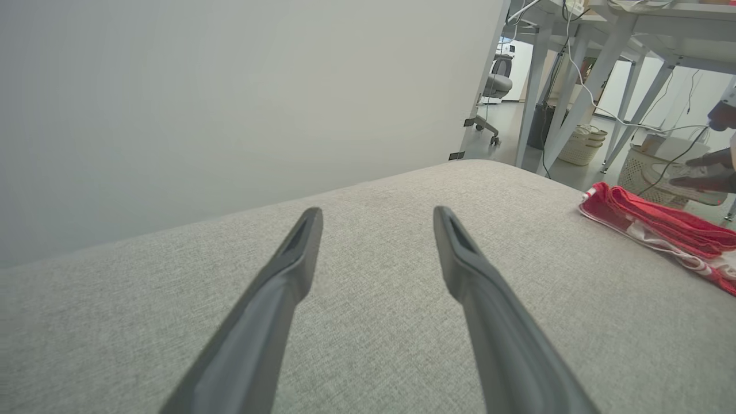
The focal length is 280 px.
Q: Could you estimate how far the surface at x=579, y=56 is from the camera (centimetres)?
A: 100.8
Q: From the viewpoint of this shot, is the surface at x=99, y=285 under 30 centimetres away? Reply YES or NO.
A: YES
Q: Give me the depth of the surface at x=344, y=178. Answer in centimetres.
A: 59.3
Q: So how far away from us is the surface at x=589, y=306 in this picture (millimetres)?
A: 206
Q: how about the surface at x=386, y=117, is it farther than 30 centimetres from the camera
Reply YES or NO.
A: YES
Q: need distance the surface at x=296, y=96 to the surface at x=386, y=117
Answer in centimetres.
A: 19.7
